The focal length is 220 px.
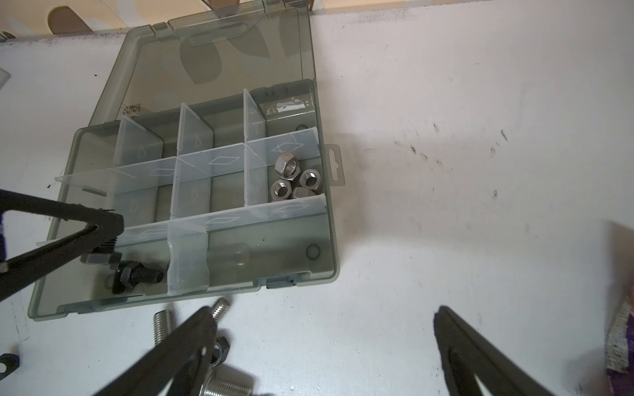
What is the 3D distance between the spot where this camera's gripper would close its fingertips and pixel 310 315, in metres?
0.14

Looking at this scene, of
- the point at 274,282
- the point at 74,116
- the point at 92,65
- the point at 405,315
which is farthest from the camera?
the point at 92,65

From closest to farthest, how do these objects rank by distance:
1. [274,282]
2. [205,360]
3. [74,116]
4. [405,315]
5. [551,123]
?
[205,360], [274,282], [405,315], [551,123], [74,116]

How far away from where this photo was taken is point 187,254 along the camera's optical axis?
0.718 feet

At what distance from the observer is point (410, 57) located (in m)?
0.30

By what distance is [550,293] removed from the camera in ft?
0.65

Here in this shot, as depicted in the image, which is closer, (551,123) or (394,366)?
(394,366)

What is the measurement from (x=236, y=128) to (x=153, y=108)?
5.91 inches

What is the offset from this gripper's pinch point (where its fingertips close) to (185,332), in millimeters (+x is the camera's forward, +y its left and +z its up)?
(-16, 49, 5)

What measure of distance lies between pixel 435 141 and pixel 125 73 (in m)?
0.48

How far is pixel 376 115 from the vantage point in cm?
27.6

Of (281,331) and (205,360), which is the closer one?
(205,360)

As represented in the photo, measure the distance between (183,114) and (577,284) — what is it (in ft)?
1.36

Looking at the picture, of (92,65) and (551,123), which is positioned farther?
(92,65)

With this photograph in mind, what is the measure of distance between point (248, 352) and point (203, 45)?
16.68 inches

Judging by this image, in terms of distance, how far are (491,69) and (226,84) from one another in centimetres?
35.4

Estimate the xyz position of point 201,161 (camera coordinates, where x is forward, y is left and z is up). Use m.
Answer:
(0.239, 0.127, 0.035)

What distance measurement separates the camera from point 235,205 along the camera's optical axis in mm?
264

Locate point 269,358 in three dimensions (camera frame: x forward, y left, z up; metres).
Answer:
(0.215, 0.048, -0.146)

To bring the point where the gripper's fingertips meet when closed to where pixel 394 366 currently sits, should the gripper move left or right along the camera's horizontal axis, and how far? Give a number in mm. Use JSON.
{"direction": "right", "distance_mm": 66}

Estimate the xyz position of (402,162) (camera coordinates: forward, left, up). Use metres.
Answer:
(0.253, -0.094, 0.036)

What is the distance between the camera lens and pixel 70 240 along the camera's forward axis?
0.464 feet

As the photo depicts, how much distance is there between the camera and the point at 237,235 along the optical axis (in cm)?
25.2

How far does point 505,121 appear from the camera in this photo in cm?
25.0

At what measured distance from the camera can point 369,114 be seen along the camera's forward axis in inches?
10.95

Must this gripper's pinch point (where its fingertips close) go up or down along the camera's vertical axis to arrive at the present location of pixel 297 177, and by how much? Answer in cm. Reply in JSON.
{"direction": "up", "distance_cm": 7.1}

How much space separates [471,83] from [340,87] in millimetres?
160
